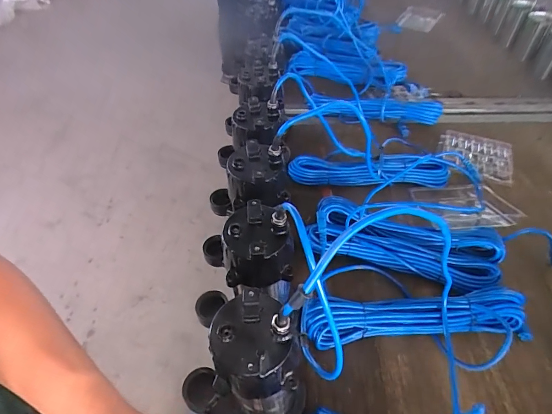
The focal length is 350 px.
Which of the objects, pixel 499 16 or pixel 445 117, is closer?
pixel 445 117

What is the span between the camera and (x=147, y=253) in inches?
67.43

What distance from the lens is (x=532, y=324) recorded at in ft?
1.97

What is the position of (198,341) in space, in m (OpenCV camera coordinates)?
(-0.320, 0.557, 1.448)

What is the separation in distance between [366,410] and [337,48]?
3.494ft

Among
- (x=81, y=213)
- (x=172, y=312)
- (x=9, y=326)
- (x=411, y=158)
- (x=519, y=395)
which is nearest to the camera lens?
(x=9, y=326)

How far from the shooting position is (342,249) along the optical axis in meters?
0.66

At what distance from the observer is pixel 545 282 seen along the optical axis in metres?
0.65

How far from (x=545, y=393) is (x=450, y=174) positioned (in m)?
0.45

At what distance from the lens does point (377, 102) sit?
95.0cm

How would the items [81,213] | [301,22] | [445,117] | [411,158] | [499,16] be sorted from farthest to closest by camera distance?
[81,213] > [499,16] > [301,22] > [445,117] > [411,158]

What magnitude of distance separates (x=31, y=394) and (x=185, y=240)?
4.613ft

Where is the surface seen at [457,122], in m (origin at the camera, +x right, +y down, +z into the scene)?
(0.535, -0.251, 1.033)

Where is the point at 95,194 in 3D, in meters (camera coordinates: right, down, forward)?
(-1.008, -0.068, 1.957)

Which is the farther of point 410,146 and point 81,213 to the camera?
point 81,213

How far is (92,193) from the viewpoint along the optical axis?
6.478 feet

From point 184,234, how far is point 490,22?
182.9 cm

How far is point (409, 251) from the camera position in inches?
25.76

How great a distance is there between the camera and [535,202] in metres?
0.81

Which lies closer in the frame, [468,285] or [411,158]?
[468,285]

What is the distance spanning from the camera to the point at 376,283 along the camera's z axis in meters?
0.64

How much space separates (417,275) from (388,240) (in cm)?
8.1

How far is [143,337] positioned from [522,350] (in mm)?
1348
